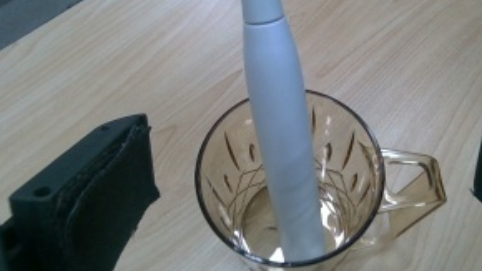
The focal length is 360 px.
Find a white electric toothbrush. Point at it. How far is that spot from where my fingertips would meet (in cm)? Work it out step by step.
Where the fingertips would meet: at (305, 132), depth: about 11.4 cm
White electric toothbrush: at (275, 83), depth: about 13.8 cm
Ahead = object depth - fingertip depth = 13.8 - 11.4 = 2.4 cm
Right of the fingertips: about -0.9 cm
Down from the fingertips: about -1.7 cm
Straight-line distance = sqrt(ahead^2 + right^2 + down^2) = sqrt(2.4^2 + (-0.9)^2 + (-1.7)^2) = 3.1 cm
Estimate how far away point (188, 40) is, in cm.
32.4
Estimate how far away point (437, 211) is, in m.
0.231
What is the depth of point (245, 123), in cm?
17.7
